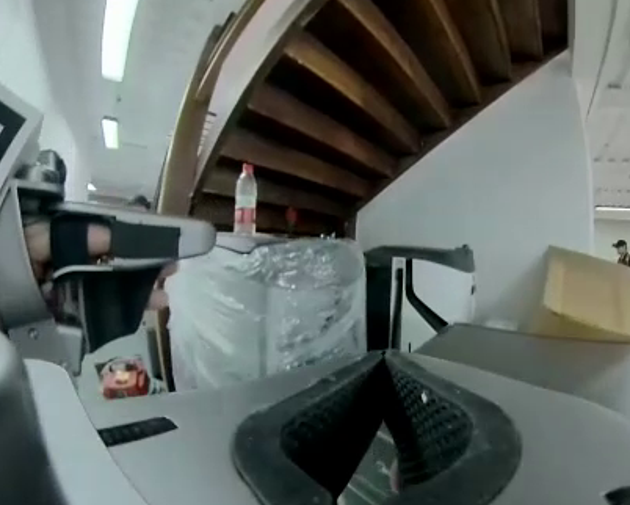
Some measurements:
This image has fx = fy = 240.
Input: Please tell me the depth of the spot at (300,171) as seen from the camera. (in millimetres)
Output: 1376 millimetres
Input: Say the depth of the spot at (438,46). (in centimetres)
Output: 78.1 centimetres
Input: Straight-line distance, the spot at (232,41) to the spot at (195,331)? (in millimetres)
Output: 1236 millimetres
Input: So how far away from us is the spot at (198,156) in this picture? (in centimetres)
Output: 122.5 centimetres
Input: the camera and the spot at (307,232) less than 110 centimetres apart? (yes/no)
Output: no
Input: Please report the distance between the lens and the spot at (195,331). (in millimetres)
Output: 662 millimetres
